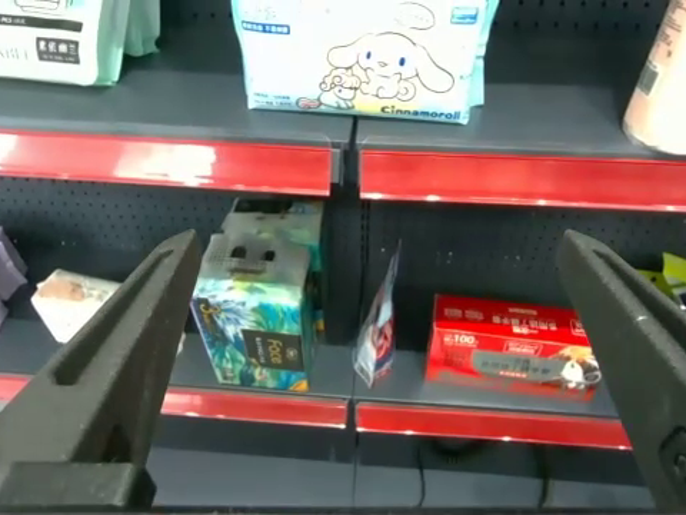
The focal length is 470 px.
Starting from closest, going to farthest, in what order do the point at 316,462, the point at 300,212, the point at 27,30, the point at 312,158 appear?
the point at 312,158 < the point at 27,30 < the point at 300,212 < the point at 316,462

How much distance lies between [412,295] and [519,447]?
47.5 cm

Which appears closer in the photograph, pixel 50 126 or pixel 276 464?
pixel 50 126

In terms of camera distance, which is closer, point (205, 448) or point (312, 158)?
point (312, 158)

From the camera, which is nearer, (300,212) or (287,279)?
(287,279)

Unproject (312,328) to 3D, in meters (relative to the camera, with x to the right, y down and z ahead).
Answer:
(-0.042, 0.100, 0.660)

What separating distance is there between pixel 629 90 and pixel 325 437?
86.1 cm

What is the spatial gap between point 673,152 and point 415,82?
0.217 m

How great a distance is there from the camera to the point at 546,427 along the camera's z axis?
0.654 metres

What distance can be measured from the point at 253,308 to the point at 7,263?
0.553m

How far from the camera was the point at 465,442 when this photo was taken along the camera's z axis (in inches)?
39.61

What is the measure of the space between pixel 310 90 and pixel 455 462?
2.817ft

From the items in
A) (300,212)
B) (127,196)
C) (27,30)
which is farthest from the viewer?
(127,196)

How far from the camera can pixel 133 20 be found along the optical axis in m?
0.513

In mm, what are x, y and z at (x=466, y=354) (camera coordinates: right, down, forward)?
(169, 132, 634)

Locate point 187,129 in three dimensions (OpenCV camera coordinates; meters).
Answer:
(-0.130, -0.107, 0.397)

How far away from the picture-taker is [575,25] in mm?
579

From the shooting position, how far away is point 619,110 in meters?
0.437

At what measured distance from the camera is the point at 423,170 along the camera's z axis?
0.388 m

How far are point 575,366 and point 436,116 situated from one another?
41.0 centimetres

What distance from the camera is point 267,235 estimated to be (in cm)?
61.9

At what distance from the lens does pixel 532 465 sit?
0.976 meters

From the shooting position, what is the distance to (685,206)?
14.98 inches
